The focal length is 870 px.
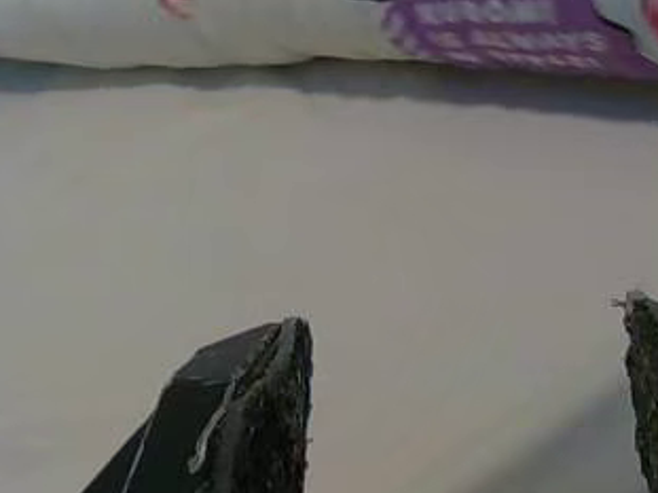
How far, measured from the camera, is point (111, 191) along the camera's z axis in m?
0.440

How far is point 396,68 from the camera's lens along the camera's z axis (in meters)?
0.406

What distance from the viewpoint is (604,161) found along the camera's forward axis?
31.7 cm

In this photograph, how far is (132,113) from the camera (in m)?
0.486

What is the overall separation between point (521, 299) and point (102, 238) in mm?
211

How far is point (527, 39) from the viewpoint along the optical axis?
1.037 feet

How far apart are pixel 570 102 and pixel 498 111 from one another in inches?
1.19

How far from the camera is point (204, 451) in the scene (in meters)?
0.074

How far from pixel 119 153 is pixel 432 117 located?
0.582 ft

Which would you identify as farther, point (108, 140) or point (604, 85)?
point (108, 140)

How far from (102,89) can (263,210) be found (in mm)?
191

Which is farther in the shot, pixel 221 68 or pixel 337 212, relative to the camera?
pixel 221 68

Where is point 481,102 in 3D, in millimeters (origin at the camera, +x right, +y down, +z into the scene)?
(65, -61, 367)

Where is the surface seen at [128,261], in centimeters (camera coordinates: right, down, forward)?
(-8.9, 0.7, 39.3)

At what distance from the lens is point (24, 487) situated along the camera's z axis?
326 mm

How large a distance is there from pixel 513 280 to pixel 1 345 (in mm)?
228

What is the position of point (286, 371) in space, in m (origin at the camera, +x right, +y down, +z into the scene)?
(-0.005, 0.014, 0.096)

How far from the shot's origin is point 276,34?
0.404 meters

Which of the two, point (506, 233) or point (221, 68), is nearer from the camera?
point (506, 233)

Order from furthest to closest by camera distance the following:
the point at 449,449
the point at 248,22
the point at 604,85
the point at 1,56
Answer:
1. the point at 1,56
2. the point at 248,22
3. the point at 604,85
4. the point at 449,449

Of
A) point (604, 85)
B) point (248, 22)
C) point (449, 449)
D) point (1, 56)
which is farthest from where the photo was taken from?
point (1, 56)

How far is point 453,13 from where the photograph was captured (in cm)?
32.7

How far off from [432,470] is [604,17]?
0.161 metres
